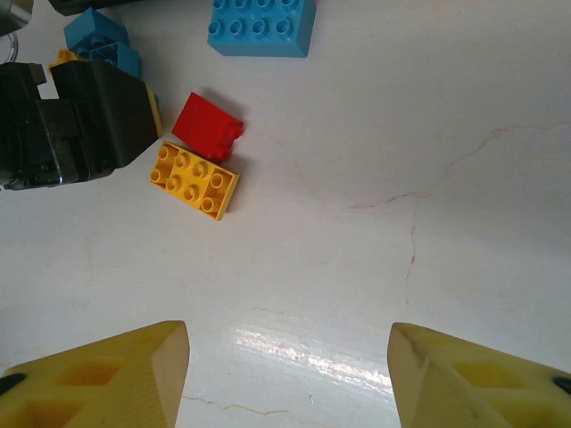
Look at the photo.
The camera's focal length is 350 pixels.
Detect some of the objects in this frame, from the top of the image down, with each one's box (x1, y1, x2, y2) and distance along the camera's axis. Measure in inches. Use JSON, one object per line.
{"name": "blue toy brick", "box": [208, 0, 316, 57], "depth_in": 8.5}
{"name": "blue toy brick", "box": [64, 8, 129, 59], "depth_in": 9.9}
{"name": "red toy brick", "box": [172, 93, 244, 162], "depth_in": 9.0}
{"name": "yellow toy brick", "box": [150, 141, 239, 221], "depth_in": 8.7}

